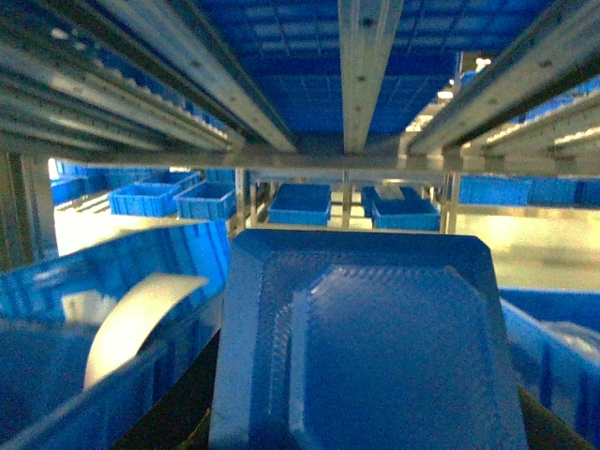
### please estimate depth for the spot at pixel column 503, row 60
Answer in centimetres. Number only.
36.3

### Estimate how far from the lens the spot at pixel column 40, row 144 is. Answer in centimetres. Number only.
78.6

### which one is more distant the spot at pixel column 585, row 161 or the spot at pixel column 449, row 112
spot at pixel column 585, row 161

